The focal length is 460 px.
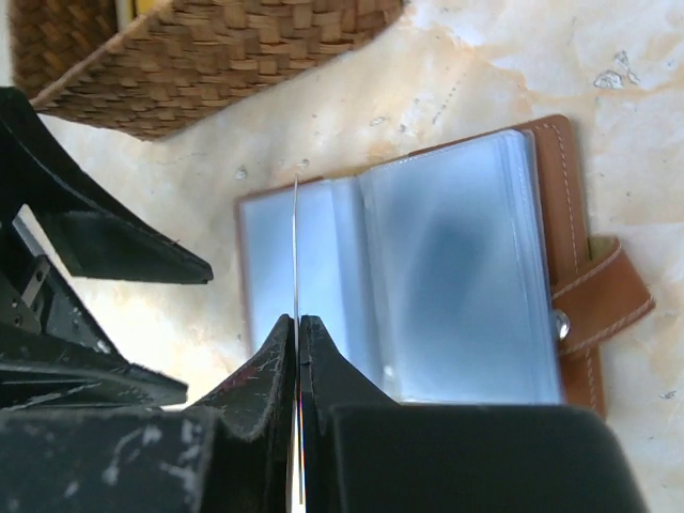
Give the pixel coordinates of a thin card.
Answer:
(295, 278)

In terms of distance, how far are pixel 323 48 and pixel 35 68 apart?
0.16 metres

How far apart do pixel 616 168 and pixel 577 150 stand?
0.01 meters

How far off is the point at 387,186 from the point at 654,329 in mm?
102

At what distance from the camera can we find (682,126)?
0.14 m

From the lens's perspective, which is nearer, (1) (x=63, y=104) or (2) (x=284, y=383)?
(2) (x=284, y=383)

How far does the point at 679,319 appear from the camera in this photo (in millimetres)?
145

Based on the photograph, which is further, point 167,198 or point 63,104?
point 167,198

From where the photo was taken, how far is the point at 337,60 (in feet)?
0.70

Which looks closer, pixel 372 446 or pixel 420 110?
pixel 372 446

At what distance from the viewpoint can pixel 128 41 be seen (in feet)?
0.58

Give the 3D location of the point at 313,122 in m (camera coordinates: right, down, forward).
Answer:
(-0.014, -0.064, 0.221)

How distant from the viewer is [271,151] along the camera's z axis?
236 mm

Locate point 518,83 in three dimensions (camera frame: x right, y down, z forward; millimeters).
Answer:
(63, -62, 169)

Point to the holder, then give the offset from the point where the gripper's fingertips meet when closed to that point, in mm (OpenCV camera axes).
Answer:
[203,53], offset (-46, -107, 44)

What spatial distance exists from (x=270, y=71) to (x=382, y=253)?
101 millimetres

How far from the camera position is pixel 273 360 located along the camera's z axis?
10.2 centimetres

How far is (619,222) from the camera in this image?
15.3cm

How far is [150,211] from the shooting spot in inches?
11.70
